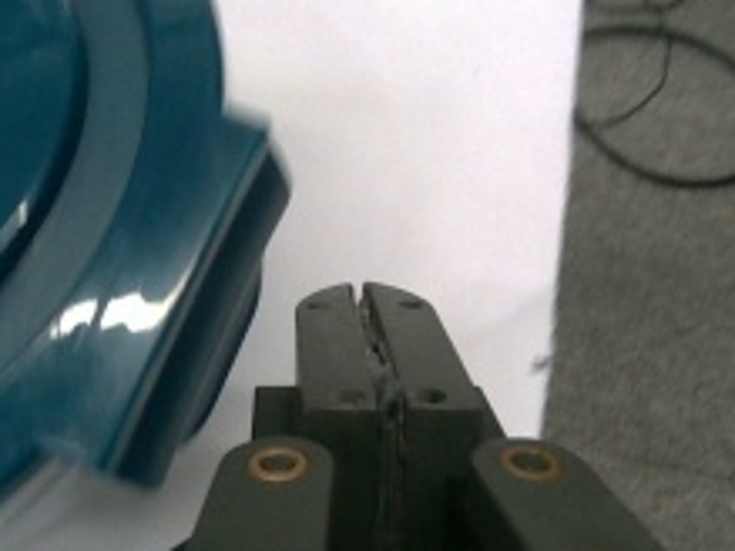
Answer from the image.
- Please tell me the depth of the spot at pixel (x=646, y=250) as seen from the camera.
1: 53.7 cm 2: 104.6 cm
- 2
- Estimate how far the spot at pixel (x=659, y=475) lies from the spot at pixel (x=679, y=509) in the physical scene.
1: 2.8 cm 2: 6.8 cm 3: 10.5 cm 4: 4.4 cm
- 4
- How far are the spot at pixel (x=478, y=236) and the spot at pixel (x=646, y=250) from each other?
1: 91.7 cm 2: 27.4 cm 3: 50.1 cm
- 1
- Measure how much further back the spot at pixel (x=478, y=236) is relative to the spot at pixel (x=35, y=203).
1: 21.0 cm 2: 14.0 cm 3: 6.2 cm 4: 9.3 cm
- 4
- What distance separates the spot at pixel (x=505, y=156) from the spot at pixel (x=35, y=203)?
1: 23.2 cm 2: 5.0 cm 3: 8.3 cm 4: 13.9 cm
- 4
- Work out how far the spot at pixel (x=448, y=542) is from the camera's viewpoint.
1: 14.5 cm 2: 7.8 cm 3: 27.2 cm 4: 50.8 cm
- 2
- Which is closer: the spot at pixel (x=505, y=156), the spot at pixel (x=659, y=475)?
1: the spot at pixel (x=505, y=156) 2: the spot at pixel (x=659, y=475)
- 1
- the depth at the spot at pixel (x=679, y=509)?
1: 90.2 cm 2: 175.3 cm 3: 46.4 cm 4: 23.8 cm
- 1
